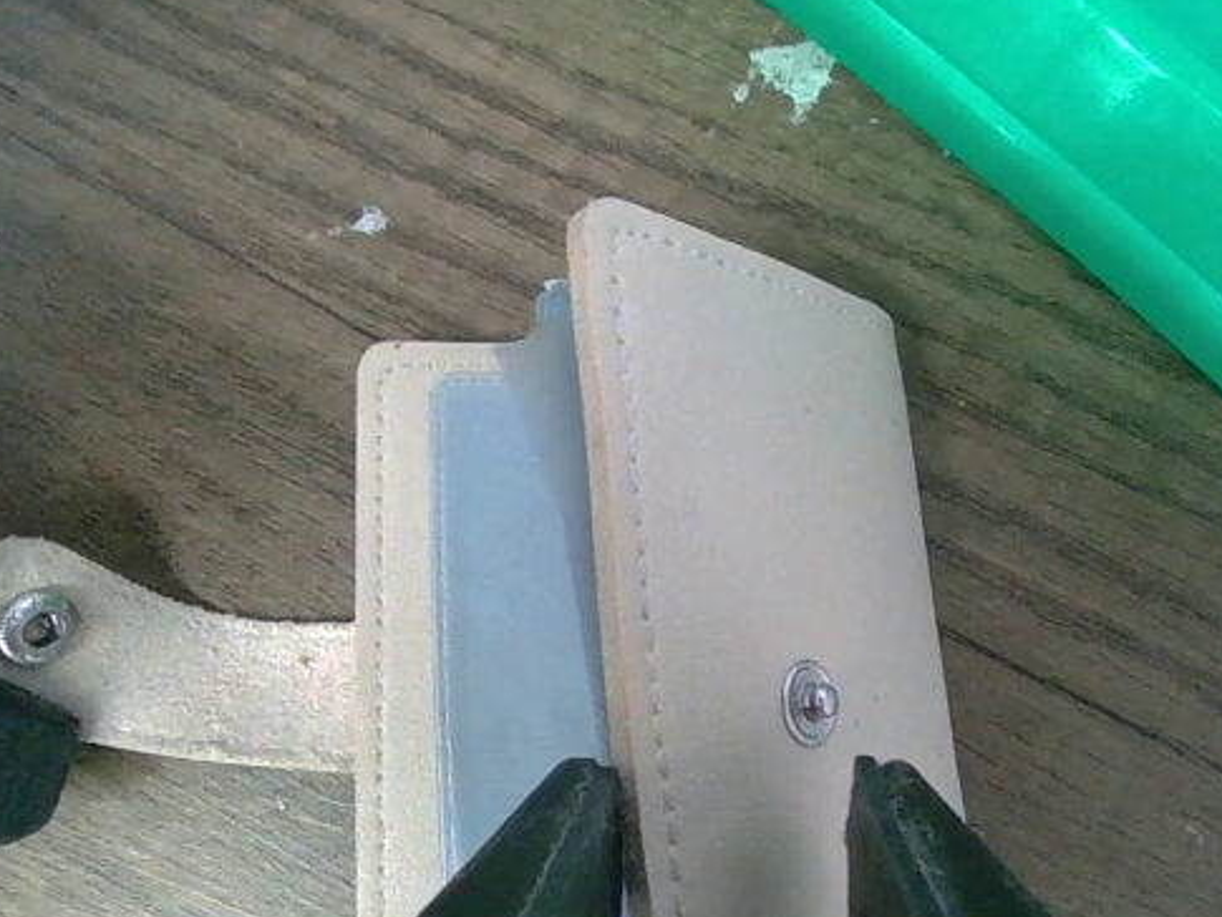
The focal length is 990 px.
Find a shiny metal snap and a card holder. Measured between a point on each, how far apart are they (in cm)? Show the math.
Shiny metal snap: pixel (39, 620), depth ≈ 12.6 cm
Card holder: pixel (638, 515), depth ≈ 9.7 cm
Offset across the image ≈ 8.2 cm
Depth offset = 12.6 - 9.7 = 2.9 cm
Distance = sqrt(offset across the image^2 + depth offset^2) = sqrt(8.2^2 + 2.9^2) = 8.7 cm
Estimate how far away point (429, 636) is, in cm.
14.1
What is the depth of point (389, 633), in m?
0.141
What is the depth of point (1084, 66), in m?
0.130
